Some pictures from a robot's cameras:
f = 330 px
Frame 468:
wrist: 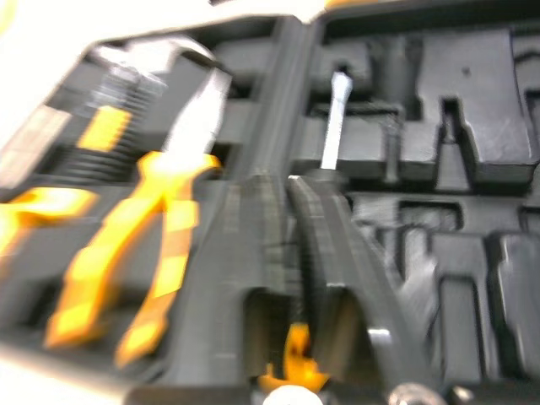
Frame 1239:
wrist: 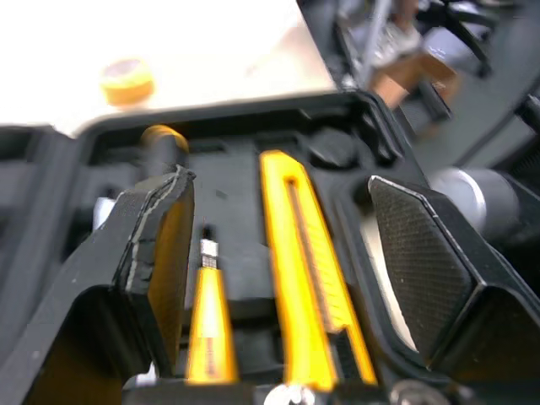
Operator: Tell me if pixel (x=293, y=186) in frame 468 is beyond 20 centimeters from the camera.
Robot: nope
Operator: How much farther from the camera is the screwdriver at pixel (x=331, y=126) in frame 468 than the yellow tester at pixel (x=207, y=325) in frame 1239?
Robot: 3.8 centimeters
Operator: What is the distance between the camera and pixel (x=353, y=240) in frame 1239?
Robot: ~14.3 centimeters
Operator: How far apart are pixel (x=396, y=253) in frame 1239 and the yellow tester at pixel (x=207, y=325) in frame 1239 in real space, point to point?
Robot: ~7.2 centimeters
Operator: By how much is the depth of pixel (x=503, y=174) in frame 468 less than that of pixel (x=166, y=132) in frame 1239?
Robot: 5.3 centimeters
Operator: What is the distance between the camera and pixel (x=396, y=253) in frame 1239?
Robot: ~8.4 centimeters
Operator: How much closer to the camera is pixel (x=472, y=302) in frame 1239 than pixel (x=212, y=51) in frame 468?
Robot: 16.5 centimeters
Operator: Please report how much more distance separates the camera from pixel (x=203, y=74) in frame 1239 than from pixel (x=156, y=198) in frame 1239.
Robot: ~18.9 centimeters
